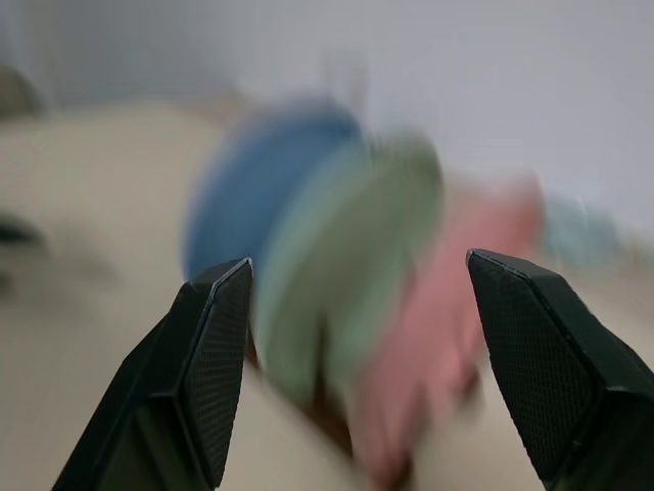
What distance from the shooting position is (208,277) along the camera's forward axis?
81 millimetres

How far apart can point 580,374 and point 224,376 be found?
0.198 ft

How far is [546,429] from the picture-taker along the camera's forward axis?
0.07 m

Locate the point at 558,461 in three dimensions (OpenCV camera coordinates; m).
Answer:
(0.039, 0.036, 0.066)

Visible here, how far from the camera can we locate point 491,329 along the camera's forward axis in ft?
0.30

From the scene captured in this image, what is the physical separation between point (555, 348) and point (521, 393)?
0.02 m

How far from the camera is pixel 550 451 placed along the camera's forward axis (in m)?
0.07

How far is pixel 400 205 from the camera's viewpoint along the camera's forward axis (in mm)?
247

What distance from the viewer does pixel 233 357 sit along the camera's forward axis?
3.31 inches

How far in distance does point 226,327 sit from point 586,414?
62mm

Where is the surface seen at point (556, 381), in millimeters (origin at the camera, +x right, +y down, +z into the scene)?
(39, 23, 66)

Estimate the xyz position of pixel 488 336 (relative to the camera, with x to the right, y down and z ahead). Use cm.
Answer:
(3.9, 2.1, 9.3)

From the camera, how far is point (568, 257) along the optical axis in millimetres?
514

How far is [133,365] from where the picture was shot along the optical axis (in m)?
0.06

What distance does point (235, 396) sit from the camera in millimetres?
87

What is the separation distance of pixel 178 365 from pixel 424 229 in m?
0.24

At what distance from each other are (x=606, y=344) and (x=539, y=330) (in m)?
0.01
